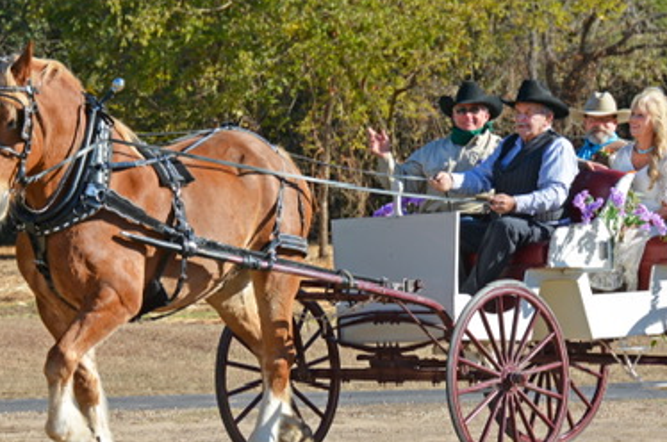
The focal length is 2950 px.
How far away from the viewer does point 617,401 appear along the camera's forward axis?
2498 cm

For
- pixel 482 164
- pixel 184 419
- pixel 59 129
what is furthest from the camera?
pixel 184 419

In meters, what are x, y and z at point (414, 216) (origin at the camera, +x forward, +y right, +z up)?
(17.14, 0.47, 0.03)

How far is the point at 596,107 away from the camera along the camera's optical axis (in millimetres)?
21802

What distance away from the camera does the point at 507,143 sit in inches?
728

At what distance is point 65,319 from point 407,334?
2.35 m

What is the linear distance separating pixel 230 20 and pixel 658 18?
1803 centimetres

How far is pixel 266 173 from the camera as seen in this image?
1766 cm

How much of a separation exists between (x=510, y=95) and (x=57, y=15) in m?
8.93

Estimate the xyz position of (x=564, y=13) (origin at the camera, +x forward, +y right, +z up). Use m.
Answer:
(53.18, 4.16, 3.75)

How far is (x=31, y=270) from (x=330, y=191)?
150 feet

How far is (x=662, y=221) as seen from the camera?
17.8m

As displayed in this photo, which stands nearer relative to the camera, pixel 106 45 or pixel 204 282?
pixel 204 282

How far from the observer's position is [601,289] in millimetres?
18233

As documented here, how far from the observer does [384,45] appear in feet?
147

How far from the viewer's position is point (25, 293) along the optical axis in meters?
53.0

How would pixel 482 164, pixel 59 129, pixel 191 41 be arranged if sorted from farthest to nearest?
pixel 191 41 > pixel 482 164 > pixel 59 129

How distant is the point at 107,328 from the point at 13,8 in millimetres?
50463

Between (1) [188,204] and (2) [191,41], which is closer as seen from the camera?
(1) [188,204]

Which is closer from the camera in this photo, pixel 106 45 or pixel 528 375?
pixel 528 375

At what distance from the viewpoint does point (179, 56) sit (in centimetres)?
4748

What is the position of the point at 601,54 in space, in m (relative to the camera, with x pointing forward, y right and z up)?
(60.26, 5.48, 3.41)

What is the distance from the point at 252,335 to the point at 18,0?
46057mm
